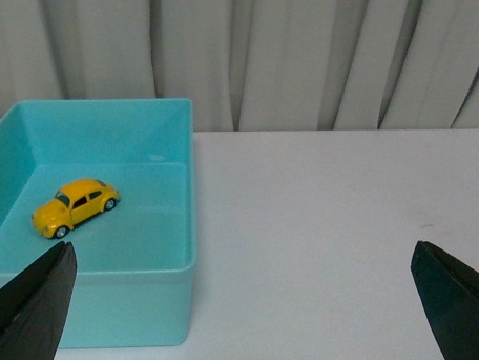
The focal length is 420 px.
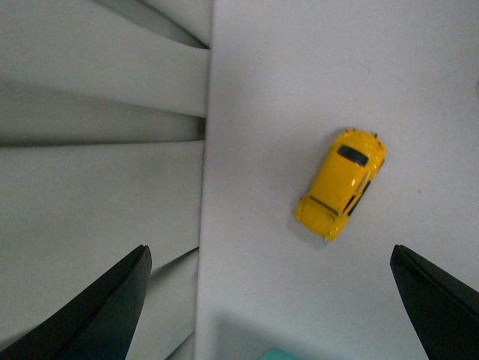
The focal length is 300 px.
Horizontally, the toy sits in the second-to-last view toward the left.
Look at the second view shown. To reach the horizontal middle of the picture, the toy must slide left.
